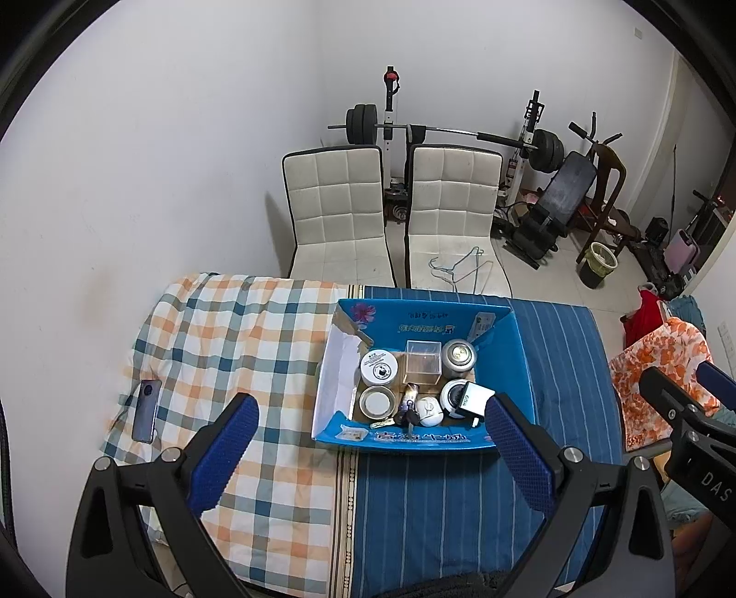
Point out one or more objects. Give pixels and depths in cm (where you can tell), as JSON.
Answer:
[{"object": "open round tin", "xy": [377, 401], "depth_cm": 48.2}, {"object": "silver can", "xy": [458, 356], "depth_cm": 49.2}, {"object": "white round tin", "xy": [379, 366], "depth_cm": 50.5}, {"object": "clear plastic cube", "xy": [422, 361]}, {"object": "dark phone", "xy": [147, 410], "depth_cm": 46.7}, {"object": "plaid cloth", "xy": [239, 331], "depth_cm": 59.6}]

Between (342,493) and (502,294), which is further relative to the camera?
(502,294)

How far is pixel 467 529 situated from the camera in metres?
0.359

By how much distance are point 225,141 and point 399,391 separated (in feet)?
3.113

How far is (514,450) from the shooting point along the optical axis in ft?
0.274

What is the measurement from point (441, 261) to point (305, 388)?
824 mm

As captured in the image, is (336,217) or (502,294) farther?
(336,217)

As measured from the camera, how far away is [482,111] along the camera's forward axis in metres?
1.593

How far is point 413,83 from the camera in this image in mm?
1495

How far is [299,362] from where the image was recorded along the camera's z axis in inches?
21.91

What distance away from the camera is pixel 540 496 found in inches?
2.40

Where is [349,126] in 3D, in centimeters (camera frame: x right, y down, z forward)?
(-13.4, -116.6, 148.7)

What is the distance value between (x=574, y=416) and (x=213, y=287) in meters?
0.922

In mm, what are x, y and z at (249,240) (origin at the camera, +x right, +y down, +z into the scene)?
(-506, -302, 1074)

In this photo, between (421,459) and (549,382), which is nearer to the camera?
(421,459)

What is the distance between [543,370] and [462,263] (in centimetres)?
69.0

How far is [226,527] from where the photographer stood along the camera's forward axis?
0.350 meters

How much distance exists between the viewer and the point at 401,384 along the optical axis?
528 millimetres
